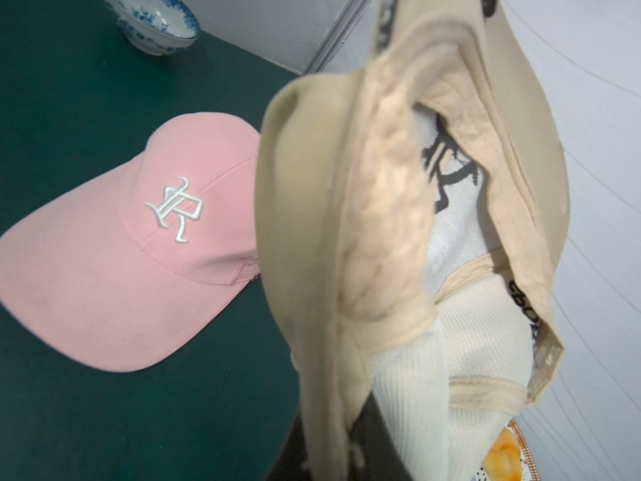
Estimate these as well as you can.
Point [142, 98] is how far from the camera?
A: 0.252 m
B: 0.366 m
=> B
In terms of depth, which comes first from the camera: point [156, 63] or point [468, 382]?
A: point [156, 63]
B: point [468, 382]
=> B
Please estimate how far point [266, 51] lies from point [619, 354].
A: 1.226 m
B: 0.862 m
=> B
